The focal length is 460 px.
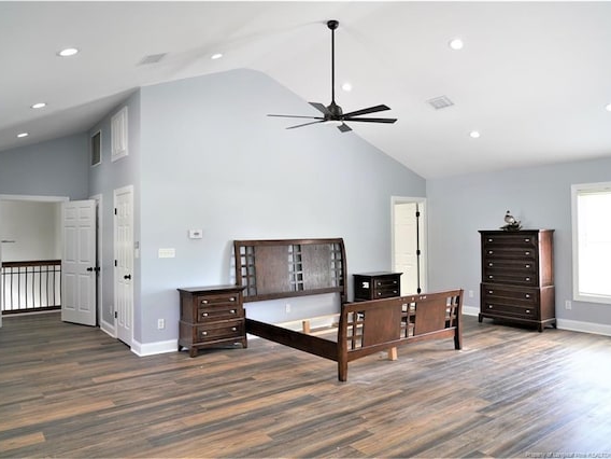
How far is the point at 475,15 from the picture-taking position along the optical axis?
14.5 feet

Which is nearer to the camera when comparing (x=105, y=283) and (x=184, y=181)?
(x=184, y=181)

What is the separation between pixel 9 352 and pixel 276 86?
4969 mm

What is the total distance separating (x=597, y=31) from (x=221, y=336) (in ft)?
16.5

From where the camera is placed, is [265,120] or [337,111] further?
[265,120]

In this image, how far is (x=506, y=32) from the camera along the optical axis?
4541 millimetres

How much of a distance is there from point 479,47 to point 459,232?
415 centimetres

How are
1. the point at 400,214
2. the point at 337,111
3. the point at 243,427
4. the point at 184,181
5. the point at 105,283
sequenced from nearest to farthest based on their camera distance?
1. the point at 243,427
2. the point at 337,111
3. the point at 184,181
4. the point at 105,283
5. the point at 400,214

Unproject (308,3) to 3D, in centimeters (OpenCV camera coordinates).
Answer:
(2, -206, 422)

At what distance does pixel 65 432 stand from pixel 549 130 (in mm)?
6380

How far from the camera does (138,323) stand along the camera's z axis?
5.62 meters

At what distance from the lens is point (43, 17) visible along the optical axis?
2.62 meters

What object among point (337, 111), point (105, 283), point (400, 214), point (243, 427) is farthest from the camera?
point (400, 214)

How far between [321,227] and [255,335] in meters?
2.21

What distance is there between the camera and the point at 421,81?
18.9 ft

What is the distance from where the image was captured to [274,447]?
10.2ft

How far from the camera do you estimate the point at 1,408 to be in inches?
148

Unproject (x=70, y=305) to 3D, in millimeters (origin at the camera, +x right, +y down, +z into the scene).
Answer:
(-3873, 1250, 7550)

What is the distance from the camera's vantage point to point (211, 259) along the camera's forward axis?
6.10 meters

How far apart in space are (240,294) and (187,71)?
9.11 ft

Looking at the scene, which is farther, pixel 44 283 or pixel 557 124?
pixel 44 283

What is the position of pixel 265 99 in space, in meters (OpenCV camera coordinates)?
(-0.58, -1.87, 6.65)

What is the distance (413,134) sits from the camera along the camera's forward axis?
23.7ft
